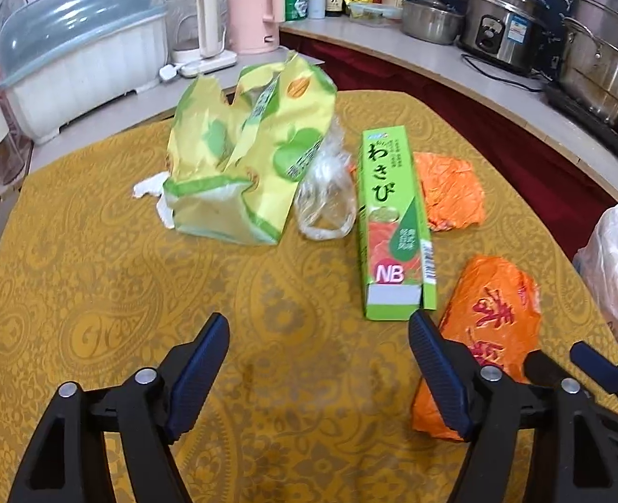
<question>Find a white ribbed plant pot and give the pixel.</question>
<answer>not in the image</answer>
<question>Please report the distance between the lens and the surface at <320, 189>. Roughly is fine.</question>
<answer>25 cm</answer>
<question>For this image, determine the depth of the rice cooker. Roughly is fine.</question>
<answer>48 cm</answer>
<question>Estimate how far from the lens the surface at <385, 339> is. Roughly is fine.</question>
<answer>20 cm</answer>
